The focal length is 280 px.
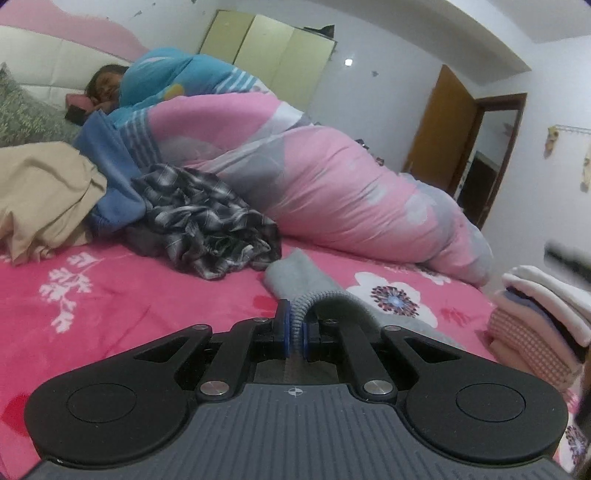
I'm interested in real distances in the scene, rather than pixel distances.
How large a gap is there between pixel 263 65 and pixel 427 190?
5.646 feet

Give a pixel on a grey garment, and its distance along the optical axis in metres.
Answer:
[296,277], 0.472 metres

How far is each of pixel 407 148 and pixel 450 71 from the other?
2.937 feet

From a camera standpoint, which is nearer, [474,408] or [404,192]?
[474,408]

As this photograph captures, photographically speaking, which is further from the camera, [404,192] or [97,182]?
[404,192]

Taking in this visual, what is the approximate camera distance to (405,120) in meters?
2.298

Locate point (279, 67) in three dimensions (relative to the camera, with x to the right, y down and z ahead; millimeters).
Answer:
(-144, -1398, 1869)

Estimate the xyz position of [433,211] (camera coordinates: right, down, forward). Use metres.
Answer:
(0.425, -0.104, 0.791)

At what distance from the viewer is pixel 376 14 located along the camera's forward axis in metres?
1.892

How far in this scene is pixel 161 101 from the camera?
0.585 meters

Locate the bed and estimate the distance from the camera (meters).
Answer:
(129, 295), 0.297 meters

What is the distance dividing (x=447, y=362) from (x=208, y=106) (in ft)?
2.161

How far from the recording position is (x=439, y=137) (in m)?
2.144

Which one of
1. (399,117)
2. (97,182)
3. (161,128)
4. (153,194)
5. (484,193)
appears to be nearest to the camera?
(97,182)

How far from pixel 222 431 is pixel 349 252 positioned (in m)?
0.717

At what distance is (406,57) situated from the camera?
2067 millimetres

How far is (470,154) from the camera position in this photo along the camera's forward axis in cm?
230.6

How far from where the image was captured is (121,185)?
1.355 ft

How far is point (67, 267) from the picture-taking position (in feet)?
0.922
